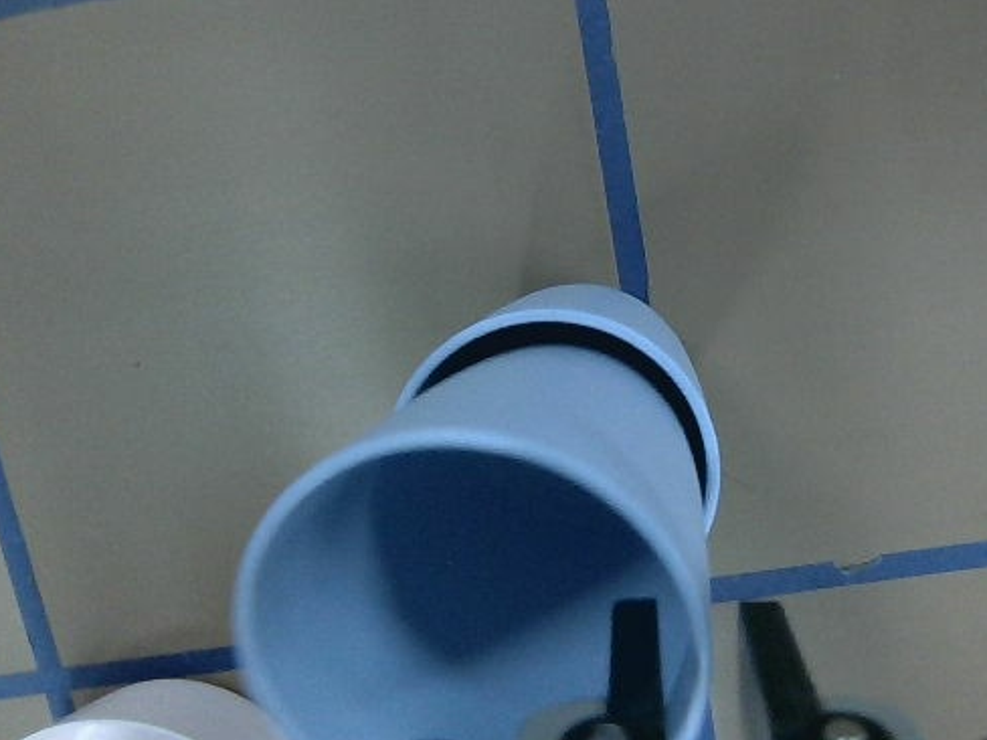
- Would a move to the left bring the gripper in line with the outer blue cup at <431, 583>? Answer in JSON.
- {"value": true}
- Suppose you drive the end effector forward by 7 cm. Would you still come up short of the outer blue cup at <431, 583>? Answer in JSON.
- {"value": false}
